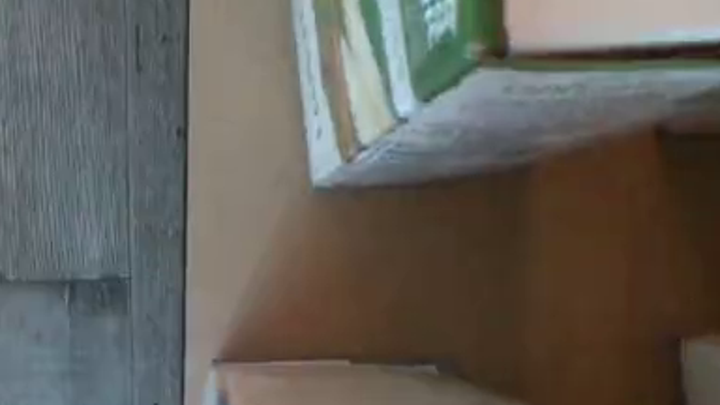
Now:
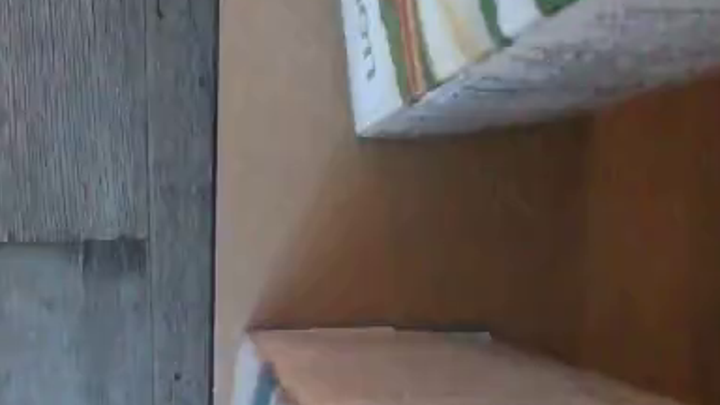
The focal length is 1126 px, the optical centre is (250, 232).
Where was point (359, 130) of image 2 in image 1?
[314, 180]
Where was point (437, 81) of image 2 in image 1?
[363, 146]
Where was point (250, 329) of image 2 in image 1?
[217, 361]
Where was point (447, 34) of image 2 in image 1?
[365, 108]
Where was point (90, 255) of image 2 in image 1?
[75, 293]
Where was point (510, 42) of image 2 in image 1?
[405, 120]
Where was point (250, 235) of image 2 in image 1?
[217, 274]
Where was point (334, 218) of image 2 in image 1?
[294, 259]
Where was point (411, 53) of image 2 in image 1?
[344, 120]
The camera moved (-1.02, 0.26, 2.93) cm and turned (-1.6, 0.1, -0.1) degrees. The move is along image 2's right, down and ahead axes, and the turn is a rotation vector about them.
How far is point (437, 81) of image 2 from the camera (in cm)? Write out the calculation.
Same point in image 1: (363, 146)
Lens distortion: small
With the camera's turn undone = (363, 146) rotated by (1.6, -0.1, 0.1) degrees = (361, 115)
Disparity in x = 361 - 437 = -76 px
Pixels from centre = 361 - 250 = 111 px
Depth = (focal length * move right - pixels from centre * move ahead) / disparity = (1126 * (-1.02) - 111 * 2.93) / (-76) = (-1148.52 - 325.23) / (-76) = -1473.75 / (-76) = 19.4 cm
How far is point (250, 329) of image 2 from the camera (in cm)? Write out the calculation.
Same point in image 1: (217, 361)
Lens distortion: small
With the camera's turn undone = (217, 361) rotated by (1.6, -0.1, 0.1) degrees = (215, 329)
Disparity in x = 215 - 250 = -35 px
Pixels from centre = 215 - 250 = -35 px
Depth = (focal length * move right - pixels from centre * move ahead) / disparity = (1126 * (-1.02) - (-35) * 2.93) / (-35) = (-1148.52 - (-102.55)) / (-35) = -1045.97 / (-35) = 29.9 cm
